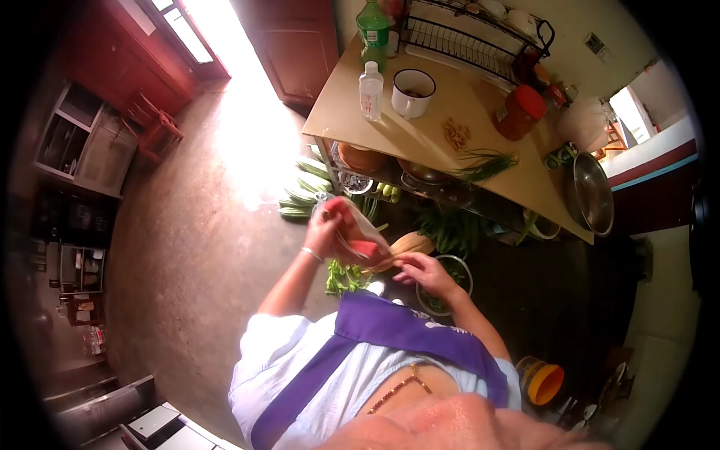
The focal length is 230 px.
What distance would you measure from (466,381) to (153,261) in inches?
91.01

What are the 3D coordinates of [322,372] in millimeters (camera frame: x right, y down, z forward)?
(-36, 142, 214)

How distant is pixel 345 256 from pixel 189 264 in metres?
1.56

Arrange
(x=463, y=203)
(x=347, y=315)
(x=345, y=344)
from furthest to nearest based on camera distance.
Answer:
(x=463, y=203) > (x=347, y=315) > (x=345, y=344)

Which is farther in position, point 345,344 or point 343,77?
point 343,77

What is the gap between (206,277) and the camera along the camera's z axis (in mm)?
1429

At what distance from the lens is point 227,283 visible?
144.6 centimetres

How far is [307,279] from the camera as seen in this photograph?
478mm

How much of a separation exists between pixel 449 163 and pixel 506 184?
21.9 cm

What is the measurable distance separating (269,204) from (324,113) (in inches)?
37.04

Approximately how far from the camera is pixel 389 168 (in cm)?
101.9

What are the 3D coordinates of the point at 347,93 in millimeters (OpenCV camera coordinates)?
(-29, -489, 672)

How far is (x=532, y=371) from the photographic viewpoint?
111.9cm

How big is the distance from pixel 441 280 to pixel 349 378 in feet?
0.98

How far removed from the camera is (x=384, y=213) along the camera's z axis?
1474mm

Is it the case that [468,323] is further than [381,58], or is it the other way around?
[381,58]

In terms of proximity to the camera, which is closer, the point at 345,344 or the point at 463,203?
the point at 345,344

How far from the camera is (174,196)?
1.50m

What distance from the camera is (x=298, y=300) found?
468 mm

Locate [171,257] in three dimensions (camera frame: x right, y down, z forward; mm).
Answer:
(-1499, 158, 1429)

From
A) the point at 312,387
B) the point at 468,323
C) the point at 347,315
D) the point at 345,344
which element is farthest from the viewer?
the point at 468,323

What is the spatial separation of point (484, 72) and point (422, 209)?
846 millimetres

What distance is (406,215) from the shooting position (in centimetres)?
156.7
